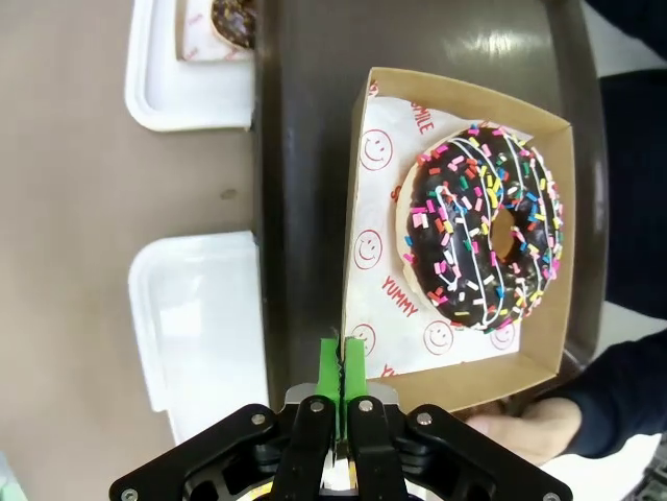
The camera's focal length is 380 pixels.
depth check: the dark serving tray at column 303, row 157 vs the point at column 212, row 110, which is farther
the point at column 212, row 110
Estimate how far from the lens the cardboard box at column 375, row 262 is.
approx. 18.7 cm
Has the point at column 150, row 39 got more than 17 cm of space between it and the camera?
yes
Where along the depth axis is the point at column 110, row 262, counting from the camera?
approx. 34.4 cm
